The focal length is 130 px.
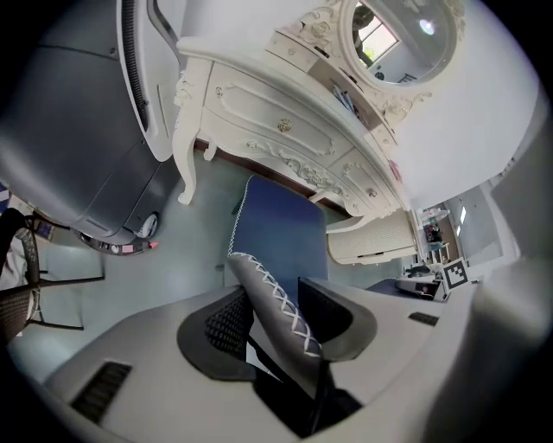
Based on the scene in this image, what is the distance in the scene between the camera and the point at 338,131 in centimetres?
27.8

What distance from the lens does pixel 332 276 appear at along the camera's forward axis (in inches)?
44.55

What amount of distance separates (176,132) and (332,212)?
1464 millimetres

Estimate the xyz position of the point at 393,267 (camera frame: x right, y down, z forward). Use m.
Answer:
(2.180, 0.877, 1.830)

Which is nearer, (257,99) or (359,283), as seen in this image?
(257,99)

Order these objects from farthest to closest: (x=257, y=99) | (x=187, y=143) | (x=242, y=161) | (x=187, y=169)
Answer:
(x=242, y=161)
(x=187, y=169)
(x=187, y=143)
(x=257, y=99)

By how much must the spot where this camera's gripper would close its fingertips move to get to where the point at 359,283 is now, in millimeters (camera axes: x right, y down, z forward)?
(982, 693, 1185)

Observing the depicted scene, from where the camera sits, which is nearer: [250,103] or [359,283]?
[250,103]

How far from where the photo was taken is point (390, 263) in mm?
1799

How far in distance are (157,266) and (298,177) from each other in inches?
45.29

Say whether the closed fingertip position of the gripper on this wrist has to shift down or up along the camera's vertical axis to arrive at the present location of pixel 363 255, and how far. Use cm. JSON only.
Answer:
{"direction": "down", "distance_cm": 23.5}

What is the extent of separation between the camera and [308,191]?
1.189m

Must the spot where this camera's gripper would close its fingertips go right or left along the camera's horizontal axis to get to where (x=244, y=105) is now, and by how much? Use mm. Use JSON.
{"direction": "left", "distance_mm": 75}

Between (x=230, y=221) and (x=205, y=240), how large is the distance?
0.655 feet

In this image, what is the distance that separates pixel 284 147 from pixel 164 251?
77.9 centimetres

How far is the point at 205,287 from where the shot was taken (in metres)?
0.633

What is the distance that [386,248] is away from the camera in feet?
2.454

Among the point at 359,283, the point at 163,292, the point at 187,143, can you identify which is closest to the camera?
the point at 187,143

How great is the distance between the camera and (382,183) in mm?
387

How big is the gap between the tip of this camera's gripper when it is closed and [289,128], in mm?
332

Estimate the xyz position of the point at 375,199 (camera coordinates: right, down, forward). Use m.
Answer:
(0.417, -0.086, 0.460)

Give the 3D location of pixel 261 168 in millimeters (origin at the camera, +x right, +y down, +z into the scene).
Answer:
(-110, -416, 996)

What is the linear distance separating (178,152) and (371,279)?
2215 mm

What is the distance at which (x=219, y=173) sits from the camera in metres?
0.884

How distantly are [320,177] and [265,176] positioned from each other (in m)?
0.715

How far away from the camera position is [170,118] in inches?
14.69

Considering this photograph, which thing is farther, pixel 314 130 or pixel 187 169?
pixel 187 169
